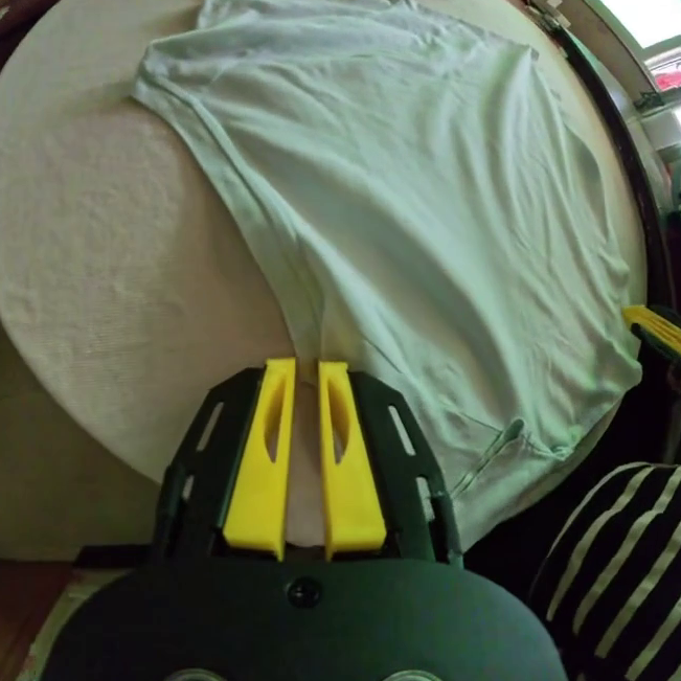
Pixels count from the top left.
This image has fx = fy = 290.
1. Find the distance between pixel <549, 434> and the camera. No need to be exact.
It's 26 cm away.
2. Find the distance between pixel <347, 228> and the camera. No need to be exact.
It's 19 cm away.
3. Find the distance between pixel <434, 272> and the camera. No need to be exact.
It's 21 cm away.
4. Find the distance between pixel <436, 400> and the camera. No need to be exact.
It's 21 cm away.
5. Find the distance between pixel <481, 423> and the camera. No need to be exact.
It's 23 cm away.
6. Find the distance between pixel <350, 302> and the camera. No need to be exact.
It's 18 cm away.
